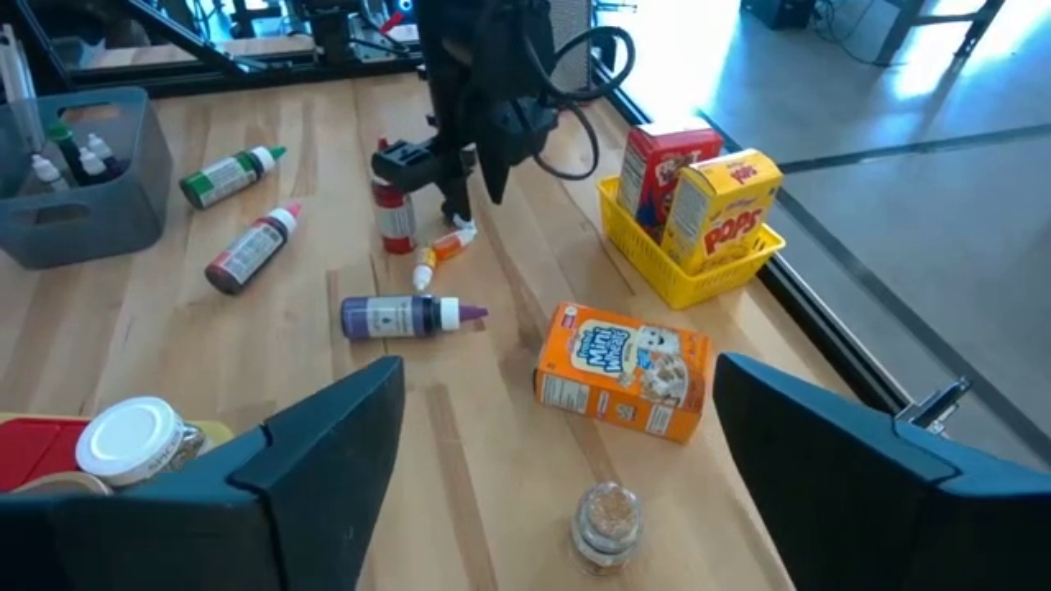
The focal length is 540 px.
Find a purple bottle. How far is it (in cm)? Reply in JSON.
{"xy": [381, 317], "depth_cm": 43.5}
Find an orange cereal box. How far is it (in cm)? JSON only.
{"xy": [621, 371], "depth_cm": 38.9}
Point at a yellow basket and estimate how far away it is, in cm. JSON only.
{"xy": [683, 289], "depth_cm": 46.2}
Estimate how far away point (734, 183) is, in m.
0.413
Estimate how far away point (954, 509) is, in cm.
5.6
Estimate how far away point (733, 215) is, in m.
0.430
